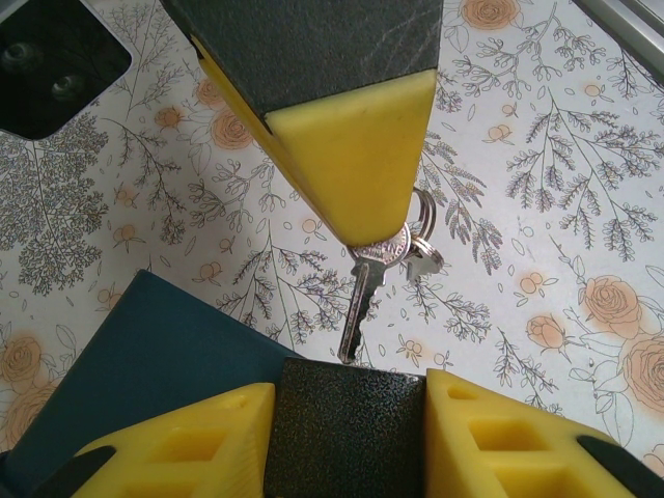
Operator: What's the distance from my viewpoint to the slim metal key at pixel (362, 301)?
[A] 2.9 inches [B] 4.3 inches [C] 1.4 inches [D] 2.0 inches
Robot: [B]
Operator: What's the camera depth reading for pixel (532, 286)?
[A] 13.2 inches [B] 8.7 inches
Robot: [B]
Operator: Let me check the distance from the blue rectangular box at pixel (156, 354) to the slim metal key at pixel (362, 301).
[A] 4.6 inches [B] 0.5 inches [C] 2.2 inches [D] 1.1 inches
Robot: [C]
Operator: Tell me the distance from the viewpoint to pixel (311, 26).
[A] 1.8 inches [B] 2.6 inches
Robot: [B]
